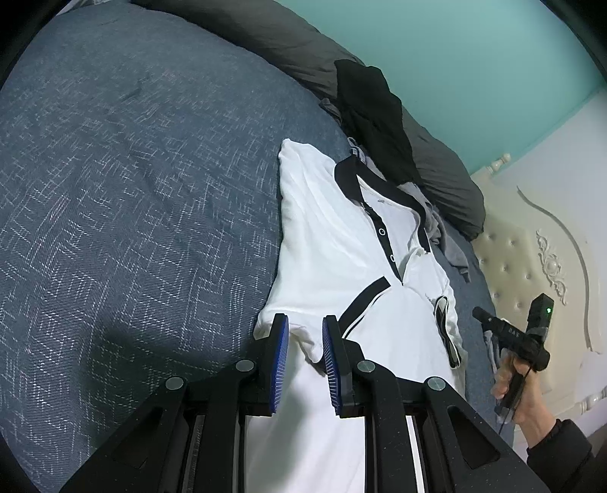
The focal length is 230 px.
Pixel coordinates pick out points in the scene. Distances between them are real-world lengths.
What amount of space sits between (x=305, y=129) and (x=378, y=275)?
0.291m

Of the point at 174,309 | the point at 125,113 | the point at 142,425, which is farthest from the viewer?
the point at 125,113

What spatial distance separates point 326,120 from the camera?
513 mm

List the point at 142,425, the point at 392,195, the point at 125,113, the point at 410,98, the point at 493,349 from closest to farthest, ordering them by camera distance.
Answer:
the point at 142,425, the point at 125,113, the point at 392,195, the point at 493,349, the point at 410,98

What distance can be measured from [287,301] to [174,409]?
0.417 ft

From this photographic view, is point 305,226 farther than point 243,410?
Yes

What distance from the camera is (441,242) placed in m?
0.651

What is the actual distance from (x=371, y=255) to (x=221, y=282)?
21.2 centimetres

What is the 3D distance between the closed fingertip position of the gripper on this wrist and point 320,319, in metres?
0.064

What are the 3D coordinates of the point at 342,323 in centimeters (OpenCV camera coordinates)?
(3.7, 6.0, 20.6)

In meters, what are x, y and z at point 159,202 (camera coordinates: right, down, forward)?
(-0.103, -0.040, 0.147)

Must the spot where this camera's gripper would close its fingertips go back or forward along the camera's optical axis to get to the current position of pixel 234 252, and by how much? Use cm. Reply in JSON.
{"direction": "forward", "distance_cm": 4.4}

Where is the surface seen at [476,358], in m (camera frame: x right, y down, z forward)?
(0.485, 0.279, 0.470)

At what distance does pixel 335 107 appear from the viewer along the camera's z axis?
1.898 ft

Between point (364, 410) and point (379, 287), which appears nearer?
point (364, 410)

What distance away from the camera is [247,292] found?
16.7cm

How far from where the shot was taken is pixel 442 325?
1.180 feet

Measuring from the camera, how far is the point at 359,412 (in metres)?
0.064

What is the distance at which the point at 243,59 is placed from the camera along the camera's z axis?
396 millimetres

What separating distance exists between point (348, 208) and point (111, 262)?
292mm

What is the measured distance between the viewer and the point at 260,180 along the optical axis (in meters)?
0.234

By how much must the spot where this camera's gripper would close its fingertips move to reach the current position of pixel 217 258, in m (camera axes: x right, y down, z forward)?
(-0.060, -0.034, 0.031)

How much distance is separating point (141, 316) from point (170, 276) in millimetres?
33

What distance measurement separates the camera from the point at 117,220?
11.9 centimetres

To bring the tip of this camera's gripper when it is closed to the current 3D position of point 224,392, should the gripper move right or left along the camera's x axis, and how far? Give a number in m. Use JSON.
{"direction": "left", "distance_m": 0.024}

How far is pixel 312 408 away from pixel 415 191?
1.771ft

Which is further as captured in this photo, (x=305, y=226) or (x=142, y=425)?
(x=305, y=226)
